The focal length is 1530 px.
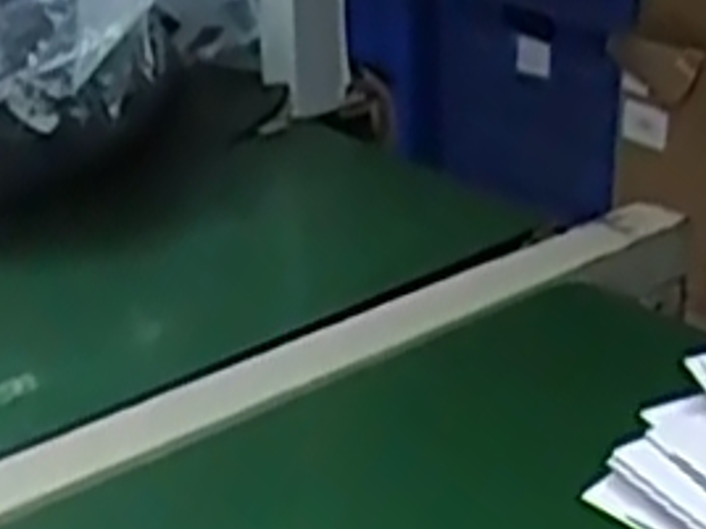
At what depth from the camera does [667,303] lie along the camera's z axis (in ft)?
3.053

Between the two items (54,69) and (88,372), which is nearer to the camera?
(54,69)

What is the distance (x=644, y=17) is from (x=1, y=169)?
4.479ft

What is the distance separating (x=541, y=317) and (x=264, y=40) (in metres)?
0.330

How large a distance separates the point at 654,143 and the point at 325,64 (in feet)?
3.538

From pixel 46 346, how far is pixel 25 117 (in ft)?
0.531

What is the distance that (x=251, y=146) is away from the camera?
1075 millimetres

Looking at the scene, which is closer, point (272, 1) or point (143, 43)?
point (143, 43)

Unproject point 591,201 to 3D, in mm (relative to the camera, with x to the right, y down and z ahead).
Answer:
(347, -91, 2277)

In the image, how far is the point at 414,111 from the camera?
2497mm

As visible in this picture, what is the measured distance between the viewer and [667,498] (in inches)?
19.40

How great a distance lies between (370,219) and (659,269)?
202 millimetres

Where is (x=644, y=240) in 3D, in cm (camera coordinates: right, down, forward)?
(16.5, -1.3, 88.8)

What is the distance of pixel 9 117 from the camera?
0.867 meters

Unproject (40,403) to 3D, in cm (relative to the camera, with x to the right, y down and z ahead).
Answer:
(-19.9, 8.9, 96.1)

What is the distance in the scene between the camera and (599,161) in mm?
2206

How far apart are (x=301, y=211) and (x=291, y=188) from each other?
0.019 metres

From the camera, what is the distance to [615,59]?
2.063 m

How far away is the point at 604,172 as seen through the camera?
219.8cm

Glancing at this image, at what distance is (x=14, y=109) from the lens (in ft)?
2.840
